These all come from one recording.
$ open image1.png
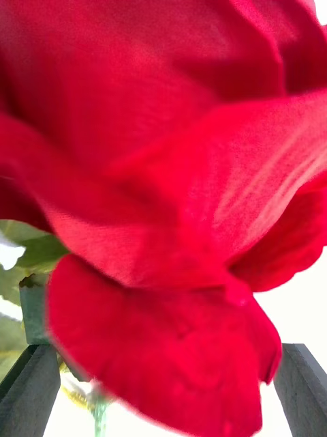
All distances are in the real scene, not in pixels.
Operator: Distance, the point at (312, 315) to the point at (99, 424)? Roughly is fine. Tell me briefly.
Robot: Around 11 cm.
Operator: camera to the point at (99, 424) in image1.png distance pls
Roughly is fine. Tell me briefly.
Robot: Roughly 12 cm from the viewpoint.
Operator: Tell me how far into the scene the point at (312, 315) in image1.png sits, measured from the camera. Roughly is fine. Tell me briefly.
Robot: Maybe 11 cm.
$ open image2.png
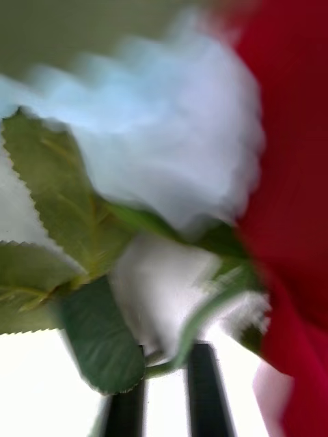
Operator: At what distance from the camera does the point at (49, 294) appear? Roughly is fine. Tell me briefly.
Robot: Roughly 10 cm from the viewpoint.
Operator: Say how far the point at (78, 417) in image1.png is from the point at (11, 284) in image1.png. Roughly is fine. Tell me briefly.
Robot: approx 7 cm
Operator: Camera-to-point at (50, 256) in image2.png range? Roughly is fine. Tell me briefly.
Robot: Somewhere near 9 cm.
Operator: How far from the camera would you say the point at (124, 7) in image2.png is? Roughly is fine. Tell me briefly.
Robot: Around 6 cm.
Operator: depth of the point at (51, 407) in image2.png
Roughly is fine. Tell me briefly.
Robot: It's about 12 cm away.
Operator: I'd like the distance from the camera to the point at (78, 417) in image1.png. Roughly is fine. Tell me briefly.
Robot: The point at (78, 417) in image1.png sits about 12 cm away.
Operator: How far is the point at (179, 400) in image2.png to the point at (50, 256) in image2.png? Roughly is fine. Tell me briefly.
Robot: 8 cm
